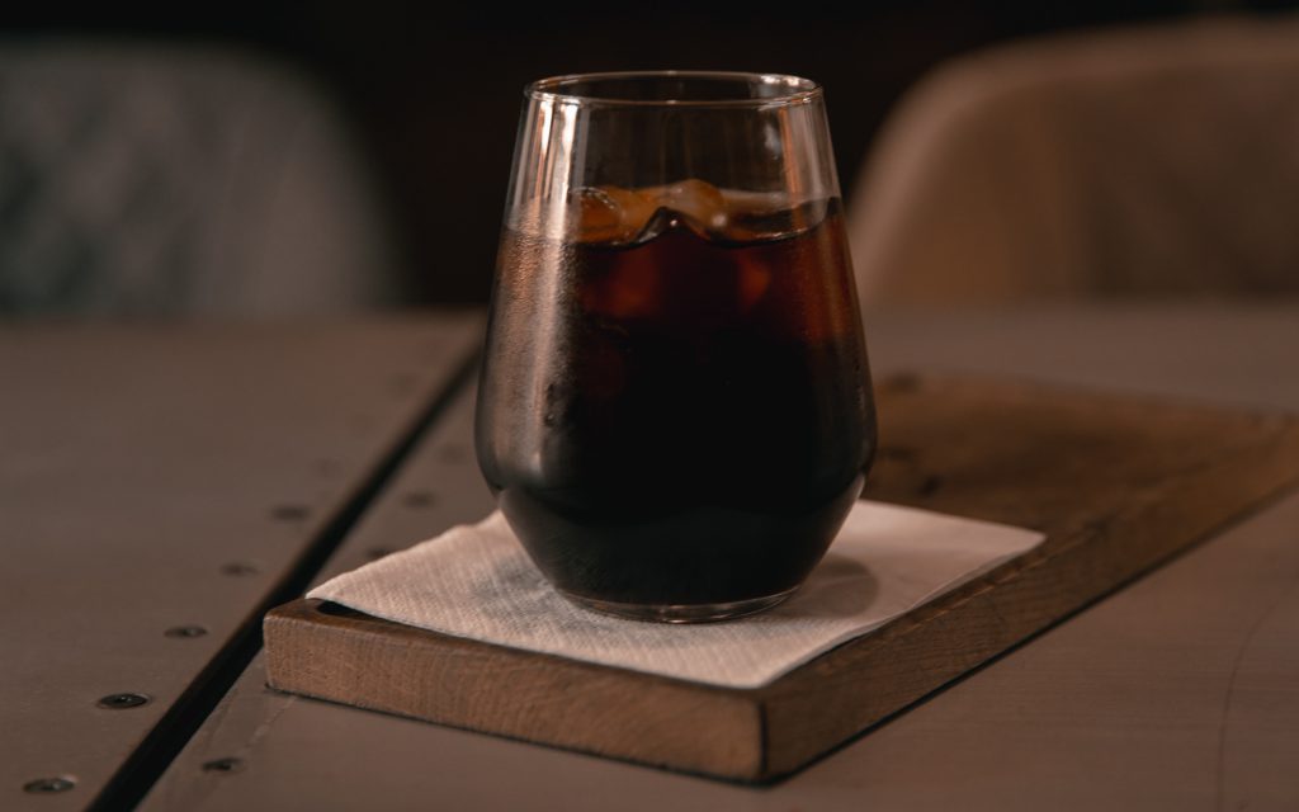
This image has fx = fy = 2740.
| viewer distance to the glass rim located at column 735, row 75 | 60.1cm |
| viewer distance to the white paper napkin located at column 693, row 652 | 55.5cm |
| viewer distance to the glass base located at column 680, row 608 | 57.3cm |
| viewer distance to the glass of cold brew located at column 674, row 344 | 55.5cm |
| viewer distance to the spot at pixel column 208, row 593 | 64.9cm |
